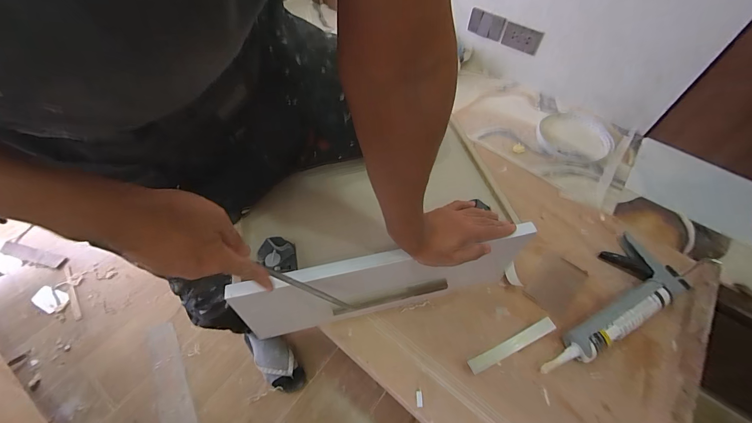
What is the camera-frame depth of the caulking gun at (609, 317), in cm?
60.0
